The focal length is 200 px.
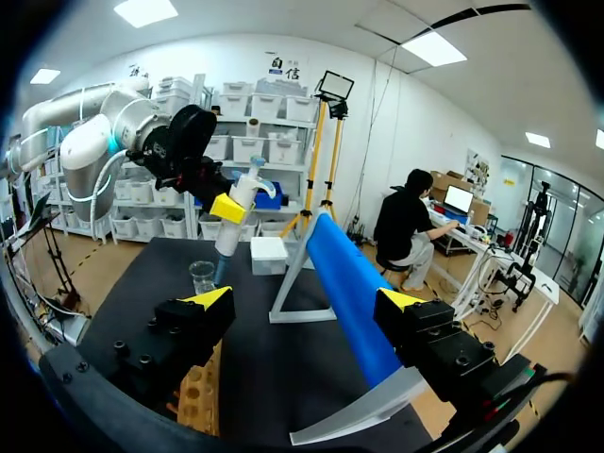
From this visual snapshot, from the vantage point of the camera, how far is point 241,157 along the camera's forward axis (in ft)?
5.306

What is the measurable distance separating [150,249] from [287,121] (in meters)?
1.498

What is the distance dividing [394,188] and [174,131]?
2367 millimetres

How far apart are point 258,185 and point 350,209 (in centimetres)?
253.9

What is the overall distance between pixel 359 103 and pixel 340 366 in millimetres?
2661

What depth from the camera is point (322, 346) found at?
356 mm

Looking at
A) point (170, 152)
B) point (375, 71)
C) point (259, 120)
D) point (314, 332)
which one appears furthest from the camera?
point (375, 71)

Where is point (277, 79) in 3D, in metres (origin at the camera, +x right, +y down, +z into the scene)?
(-0.326, -1.632, 1.880)

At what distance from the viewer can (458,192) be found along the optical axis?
5.283 feet

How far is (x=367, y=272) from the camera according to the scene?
18.1 centimetres

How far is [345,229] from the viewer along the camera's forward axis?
2.767m

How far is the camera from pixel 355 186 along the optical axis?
2.569 metres

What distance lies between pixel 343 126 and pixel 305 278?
209.8 centimetres

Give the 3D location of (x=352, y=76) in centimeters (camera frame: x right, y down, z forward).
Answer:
(59.7, -184.5, 202.9)

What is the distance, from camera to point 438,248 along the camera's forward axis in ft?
8.960

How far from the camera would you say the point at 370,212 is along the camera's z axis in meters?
2.770

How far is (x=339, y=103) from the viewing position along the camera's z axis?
5.548 ft

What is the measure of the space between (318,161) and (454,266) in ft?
7.913

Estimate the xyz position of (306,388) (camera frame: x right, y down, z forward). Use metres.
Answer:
(0.000, 0.297, 0.259)

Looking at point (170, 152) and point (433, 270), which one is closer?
point (170, 152)

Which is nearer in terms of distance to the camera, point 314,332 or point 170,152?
point 170,152

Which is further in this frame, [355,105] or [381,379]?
[355,105]

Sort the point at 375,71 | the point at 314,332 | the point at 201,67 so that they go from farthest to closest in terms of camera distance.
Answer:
the point at 375,71
the point at 201,67
the point at 314,332
